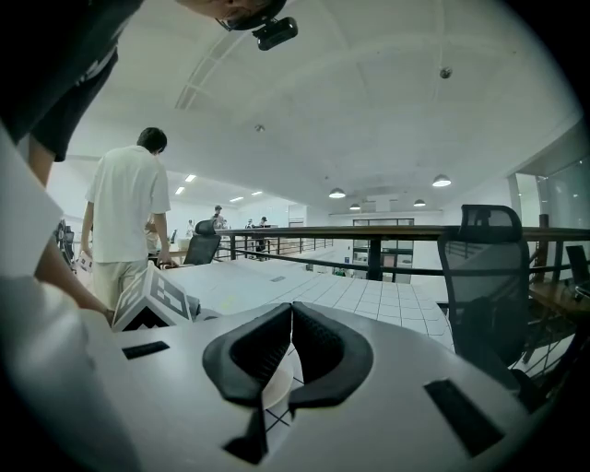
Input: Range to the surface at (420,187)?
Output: Somewhere near 397.0 centimeters.
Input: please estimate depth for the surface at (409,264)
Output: I'd say 510.0 centimeters.
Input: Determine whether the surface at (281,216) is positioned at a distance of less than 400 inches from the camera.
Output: yes
